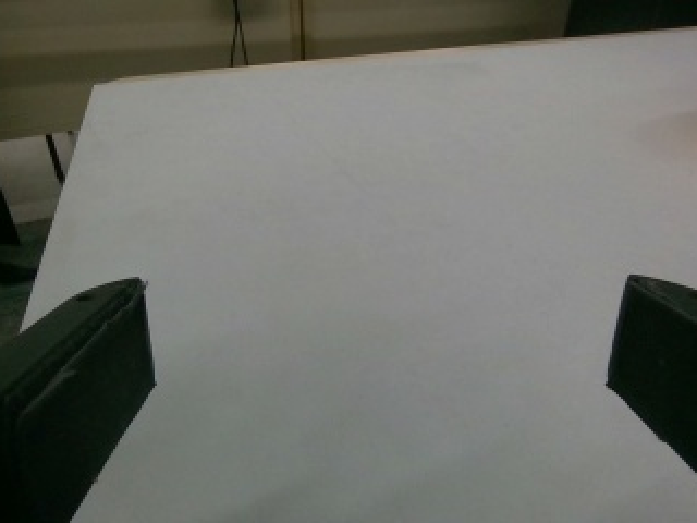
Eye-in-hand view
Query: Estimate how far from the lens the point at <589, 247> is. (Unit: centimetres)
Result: 22.1 cm
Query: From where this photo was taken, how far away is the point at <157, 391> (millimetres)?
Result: 156 mm
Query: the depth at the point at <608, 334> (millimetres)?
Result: 179 mm
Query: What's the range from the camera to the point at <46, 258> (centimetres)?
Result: 20.8 cm
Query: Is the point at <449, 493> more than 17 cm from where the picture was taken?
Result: no
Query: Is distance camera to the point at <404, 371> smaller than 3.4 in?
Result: no
